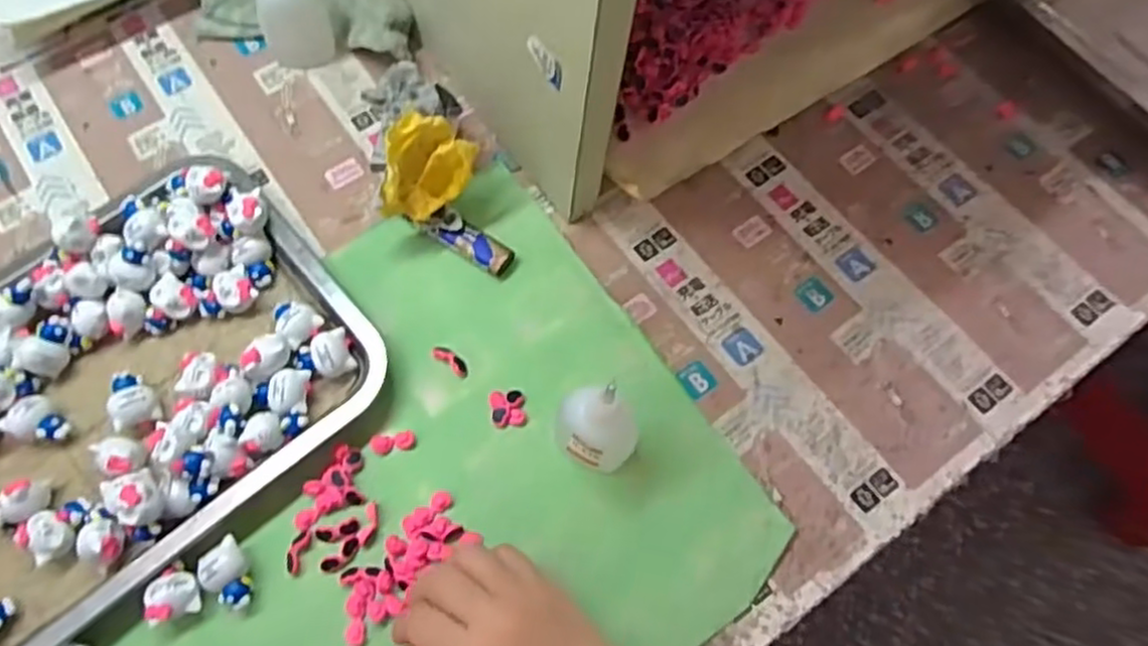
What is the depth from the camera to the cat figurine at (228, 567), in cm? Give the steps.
Edges: (230, 533), (230, 610)
True size across the view ≈ 4.0 cm
Size in the image = 610 - 533 = 77 px
Focal length ≈ 740 px
Depth = focal length · true size / size in the image = 740 · 4.0 / 77 = 38.4 cm
